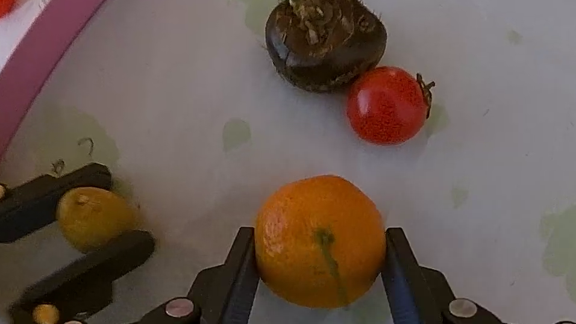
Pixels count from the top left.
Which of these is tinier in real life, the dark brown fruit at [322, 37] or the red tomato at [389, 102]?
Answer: The red tomato
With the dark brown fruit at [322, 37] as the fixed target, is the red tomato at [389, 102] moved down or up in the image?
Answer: Up
